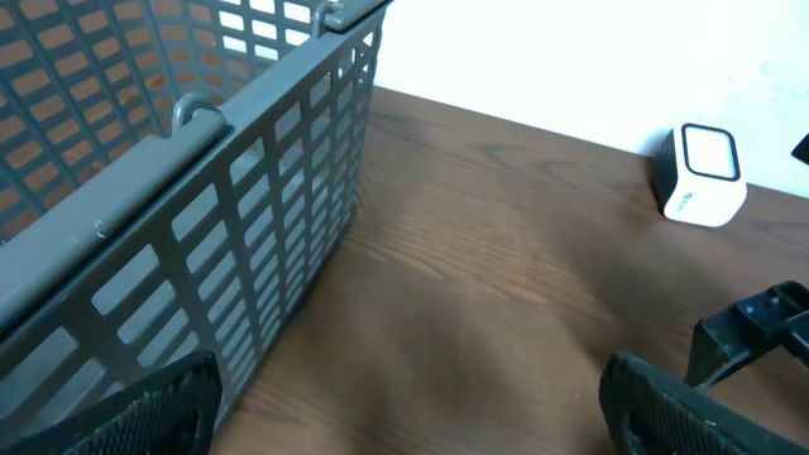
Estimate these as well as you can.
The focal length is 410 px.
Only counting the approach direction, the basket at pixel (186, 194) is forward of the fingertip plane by 5.3 cm.
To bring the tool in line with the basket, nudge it left.
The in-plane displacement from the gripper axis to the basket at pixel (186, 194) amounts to 7.1 cm left and 2.4 cm up.
